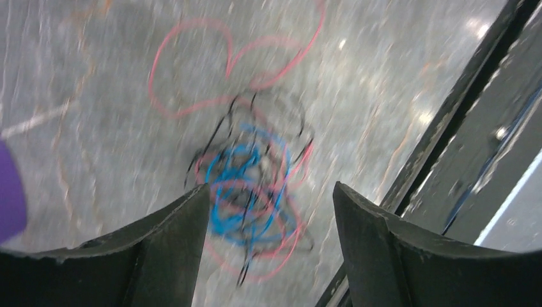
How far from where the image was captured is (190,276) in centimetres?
11.2

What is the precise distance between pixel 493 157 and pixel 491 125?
3.7 cm

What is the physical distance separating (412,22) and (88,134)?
291 mm

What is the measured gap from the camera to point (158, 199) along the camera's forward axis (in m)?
0.243

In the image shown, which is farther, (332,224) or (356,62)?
(332,224)

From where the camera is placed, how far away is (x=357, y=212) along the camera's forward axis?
10.6cm

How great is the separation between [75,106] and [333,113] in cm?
21.2

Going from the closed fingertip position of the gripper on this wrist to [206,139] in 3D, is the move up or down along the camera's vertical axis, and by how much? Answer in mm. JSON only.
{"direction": "up", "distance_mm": 31}

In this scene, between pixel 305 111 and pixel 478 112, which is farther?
pixel 478 112

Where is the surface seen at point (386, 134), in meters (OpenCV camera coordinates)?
(0.110, -0.019, 0.271)

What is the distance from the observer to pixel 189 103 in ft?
0.739

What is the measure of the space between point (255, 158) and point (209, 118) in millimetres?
54

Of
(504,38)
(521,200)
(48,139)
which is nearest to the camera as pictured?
(48,139)

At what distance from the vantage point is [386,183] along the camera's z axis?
0.945ft

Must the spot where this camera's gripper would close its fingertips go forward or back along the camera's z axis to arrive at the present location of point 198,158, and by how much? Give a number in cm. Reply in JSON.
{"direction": "forward", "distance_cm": 9.1}

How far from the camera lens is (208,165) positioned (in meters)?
0.243

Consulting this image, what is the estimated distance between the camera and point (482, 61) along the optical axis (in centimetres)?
27.1

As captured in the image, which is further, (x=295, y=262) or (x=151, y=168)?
(x=295, y=262)

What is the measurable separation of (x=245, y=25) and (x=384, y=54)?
126 mm

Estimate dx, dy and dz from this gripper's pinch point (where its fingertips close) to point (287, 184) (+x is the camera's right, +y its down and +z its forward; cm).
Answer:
(1.4, 1.0, 11.5)

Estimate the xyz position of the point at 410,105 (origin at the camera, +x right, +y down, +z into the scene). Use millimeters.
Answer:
(131, -47, 267)

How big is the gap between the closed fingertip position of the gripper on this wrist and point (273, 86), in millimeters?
116

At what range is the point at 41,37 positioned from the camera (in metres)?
0.192

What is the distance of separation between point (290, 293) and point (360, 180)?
14.7 centimetres

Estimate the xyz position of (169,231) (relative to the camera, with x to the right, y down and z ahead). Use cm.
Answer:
(-3.5, 2.6, 9.1)

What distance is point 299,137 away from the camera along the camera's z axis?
253mm

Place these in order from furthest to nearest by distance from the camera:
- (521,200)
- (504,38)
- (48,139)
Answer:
1. (521,200)
2. (504,38)
3. (48,139)
